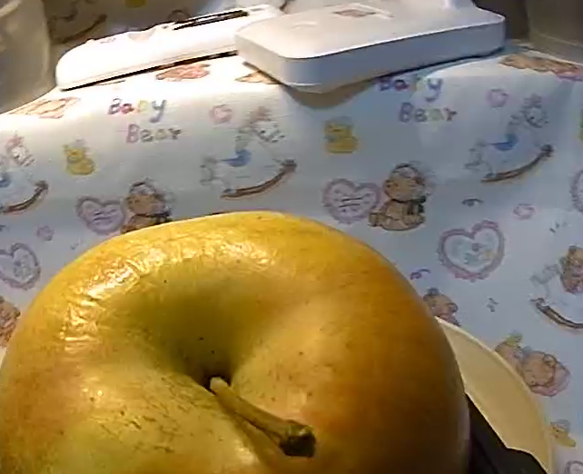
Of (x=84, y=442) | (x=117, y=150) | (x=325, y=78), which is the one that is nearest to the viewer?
(x=84, y=442)

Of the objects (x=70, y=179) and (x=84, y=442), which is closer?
(x=84, y=442)

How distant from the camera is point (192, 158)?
0.268 m

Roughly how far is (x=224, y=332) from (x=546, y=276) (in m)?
0.239

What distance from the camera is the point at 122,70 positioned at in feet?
0.977

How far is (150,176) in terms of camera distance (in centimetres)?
27.4

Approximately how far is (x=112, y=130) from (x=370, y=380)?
0.224 meters

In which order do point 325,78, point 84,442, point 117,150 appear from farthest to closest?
point 117,150, point 325,78, point 84,442

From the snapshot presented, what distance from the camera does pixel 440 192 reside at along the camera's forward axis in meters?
0.273

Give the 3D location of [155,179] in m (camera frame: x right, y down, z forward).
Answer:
(-0.068, -0.029, 0.274)

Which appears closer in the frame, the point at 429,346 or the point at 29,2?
the point at 429,346

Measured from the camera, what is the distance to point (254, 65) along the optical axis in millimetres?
271

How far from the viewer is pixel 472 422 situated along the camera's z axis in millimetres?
99

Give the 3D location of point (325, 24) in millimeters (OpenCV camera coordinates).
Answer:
(18, -102, 256)

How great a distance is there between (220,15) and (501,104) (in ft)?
0.567

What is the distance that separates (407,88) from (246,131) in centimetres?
7.9

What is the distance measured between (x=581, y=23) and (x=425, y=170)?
0.120m

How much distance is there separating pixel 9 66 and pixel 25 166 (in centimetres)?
6.2

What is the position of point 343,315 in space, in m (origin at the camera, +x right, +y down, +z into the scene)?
(0.008, 0.012, 0.084)

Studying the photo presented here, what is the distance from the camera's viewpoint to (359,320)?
0.084 meters

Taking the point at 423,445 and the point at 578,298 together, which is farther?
the point at 578,298

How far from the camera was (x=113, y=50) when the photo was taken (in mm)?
298

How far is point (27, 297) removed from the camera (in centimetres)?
32.0
